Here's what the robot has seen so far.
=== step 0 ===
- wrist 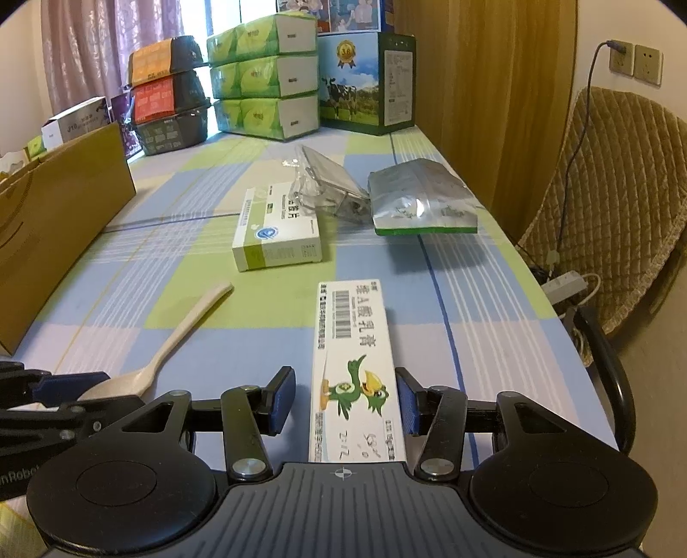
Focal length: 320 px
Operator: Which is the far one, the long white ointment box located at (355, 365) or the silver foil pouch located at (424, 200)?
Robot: The silver foil pouch is further.
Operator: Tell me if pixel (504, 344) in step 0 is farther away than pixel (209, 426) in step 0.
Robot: yes
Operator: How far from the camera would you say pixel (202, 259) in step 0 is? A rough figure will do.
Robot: I'd say 11 inches.
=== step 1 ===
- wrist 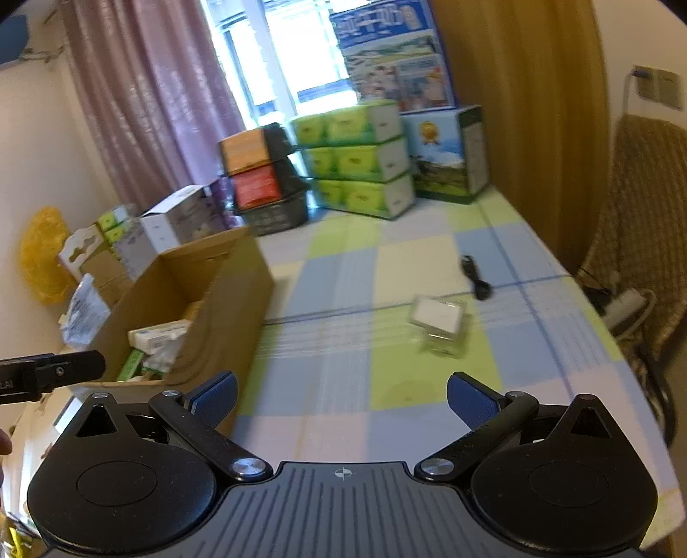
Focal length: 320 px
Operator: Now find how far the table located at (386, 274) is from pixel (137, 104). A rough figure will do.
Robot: That's roughly 70 inches.
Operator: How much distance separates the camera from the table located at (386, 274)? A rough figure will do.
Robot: About 21 inches.
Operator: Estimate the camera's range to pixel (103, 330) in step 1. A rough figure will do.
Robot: 15 inches, roughly.
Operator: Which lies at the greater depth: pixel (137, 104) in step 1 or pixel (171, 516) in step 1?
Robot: The farther one is pixel (137, 104) in step 1.
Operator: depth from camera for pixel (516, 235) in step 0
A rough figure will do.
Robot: 35 inches or so.
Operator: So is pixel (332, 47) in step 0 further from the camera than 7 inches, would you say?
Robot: yes
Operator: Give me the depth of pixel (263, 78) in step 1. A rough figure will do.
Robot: 57 inches, roughly.
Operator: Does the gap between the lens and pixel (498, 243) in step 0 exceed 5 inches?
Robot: yes
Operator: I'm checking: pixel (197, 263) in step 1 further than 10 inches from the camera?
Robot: yes
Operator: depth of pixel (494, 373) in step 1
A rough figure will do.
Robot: About 13 inches.
